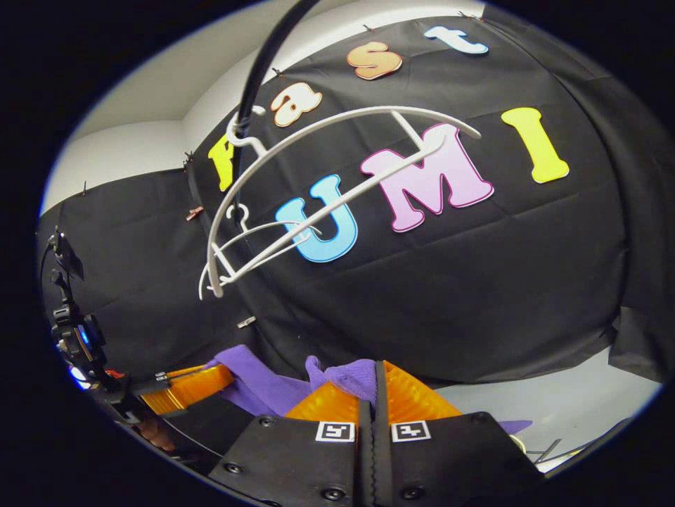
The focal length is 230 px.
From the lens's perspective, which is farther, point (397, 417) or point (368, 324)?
point (368, 324)

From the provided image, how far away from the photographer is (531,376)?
0.626m

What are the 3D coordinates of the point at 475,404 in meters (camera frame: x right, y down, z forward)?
(0.648, 0.863, 0.715)

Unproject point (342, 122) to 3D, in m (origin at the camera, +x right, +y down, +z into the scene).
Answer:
(-0.003, -0.524, 0.677)

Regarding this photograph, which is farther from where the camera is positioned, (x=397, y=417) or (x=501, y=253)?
(x=501, y=253)

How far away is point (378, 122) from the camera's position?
0.625m

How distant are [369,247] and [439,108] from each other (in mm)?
590

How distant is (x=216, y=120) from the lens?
0.942m

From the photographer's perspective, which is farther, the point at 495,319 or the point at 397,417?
the point at 495,319

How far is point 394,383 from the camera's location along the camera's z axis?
102 mm

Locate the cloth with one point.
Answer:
(256,387)

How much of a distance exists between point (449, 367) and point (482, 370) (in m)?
0.162

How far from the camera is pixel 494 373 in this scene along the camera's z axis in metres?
0.704

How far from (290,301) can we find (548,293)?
3.468 feet

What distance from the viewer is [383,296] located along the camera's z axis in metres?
0.781

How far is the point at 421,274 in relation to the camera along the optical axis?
0.697 m

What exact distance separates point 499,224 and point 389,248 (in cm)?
36.7

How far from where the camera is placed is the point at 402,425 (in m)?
0.060

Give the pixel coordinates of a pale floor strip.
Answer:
(573, 401)
